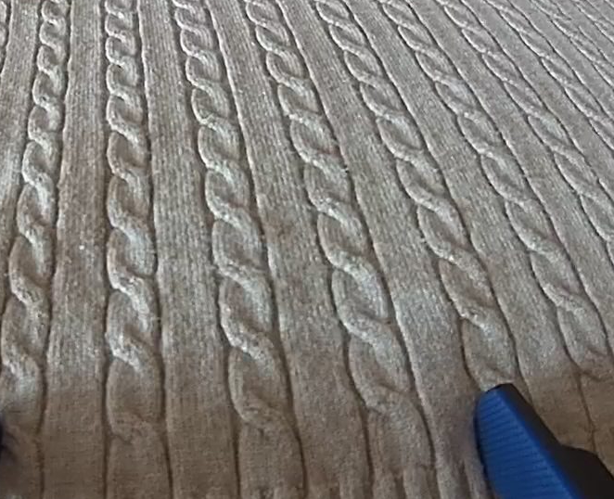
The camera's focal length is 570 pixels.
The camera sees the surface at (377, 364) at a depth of 11.9cm.
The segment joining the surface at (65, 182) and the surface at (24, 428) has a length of 6.8cm.
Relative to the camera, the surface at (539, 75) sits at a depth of 19.4cm.
